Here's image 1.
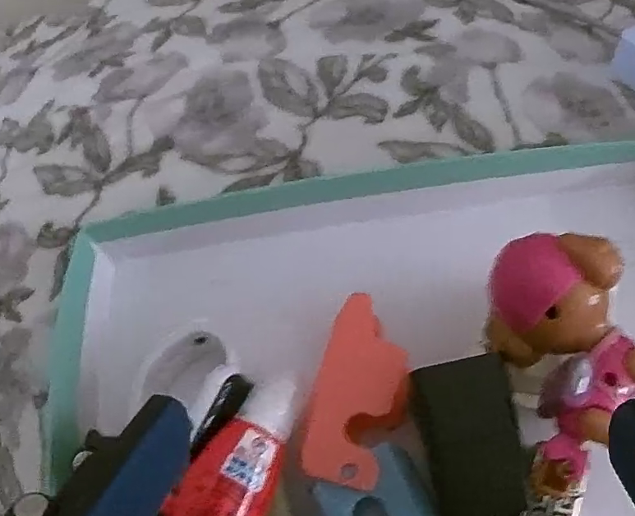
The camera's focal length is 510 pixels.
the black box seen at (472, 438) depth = 13.5 cm
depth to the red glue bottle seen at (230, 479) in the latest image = 14.5 cm
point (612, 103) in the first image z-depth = 24.5 cm
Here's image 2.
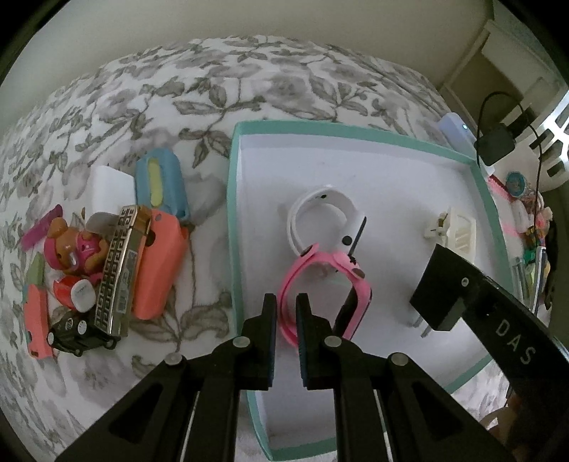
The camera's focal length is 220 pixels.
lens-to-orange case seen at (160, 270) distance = 11.8 cm
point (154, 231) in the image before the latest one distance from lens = 22.2 cm
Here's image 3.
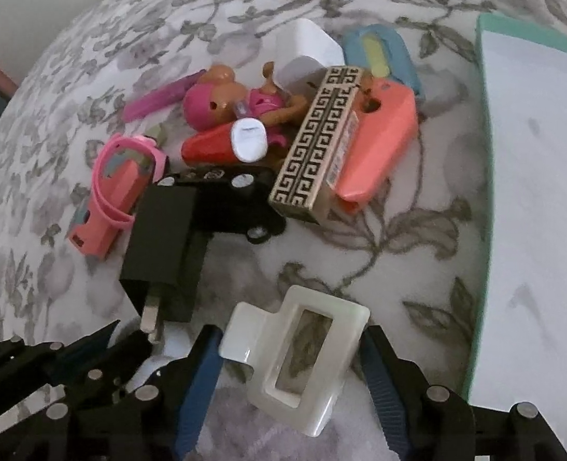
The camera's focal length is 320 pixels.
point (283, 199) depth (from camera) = 12.4 cm
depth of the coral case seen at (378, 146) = 13.5 cm
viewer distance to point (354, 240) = 14.5 cm
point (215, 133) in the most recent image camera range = 15.0 cm
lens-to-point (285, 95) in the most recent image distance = 16.5 cm
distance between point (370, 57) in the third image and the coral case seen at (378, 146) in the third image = 6.9 cm
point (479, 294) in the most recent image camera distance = 11.8 cm
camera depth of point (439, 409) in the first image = 14.0 cm
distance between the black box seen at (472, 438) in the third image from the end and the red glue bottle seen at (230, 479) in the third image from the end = 7.4 cm
